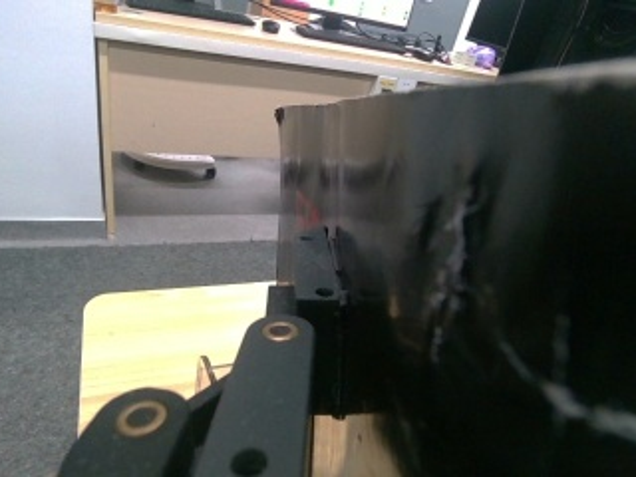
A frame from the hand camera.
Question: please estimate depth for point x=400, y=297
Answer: 7.2 cm

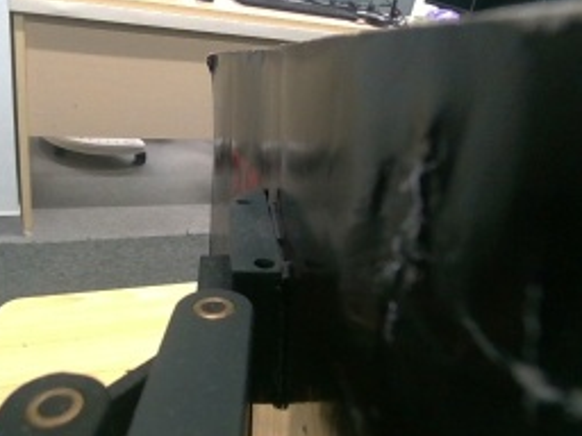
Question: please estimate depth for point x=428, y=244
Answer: 5.7 cm

